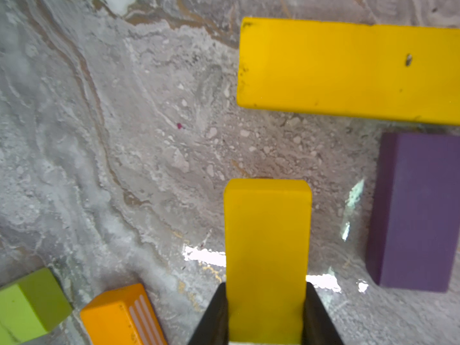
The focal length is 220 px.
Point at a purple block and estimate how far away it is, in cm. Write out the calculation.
Location: (422, 210)
Endpoints: (408, 289), (430, 134)
Size in pixels = sqrt((430 - 408)^2 + (289 - 134)^2) = 157 px
Physical size ≈ 5.9 cm
Depth = focal length * physical size / size in pixels = 220 * 5.9 / 157 = 8.3 cm
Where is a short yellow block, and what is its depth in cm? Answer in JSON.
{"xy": [266, 237], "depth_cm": 7.6}
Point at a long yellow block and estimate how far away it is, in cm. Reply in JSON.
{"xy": [368, 72], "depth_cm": 7.8}
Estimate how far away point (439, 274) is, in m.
0.088
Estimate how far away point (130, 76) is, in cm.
10.2
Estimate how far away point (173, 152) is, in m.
0.106
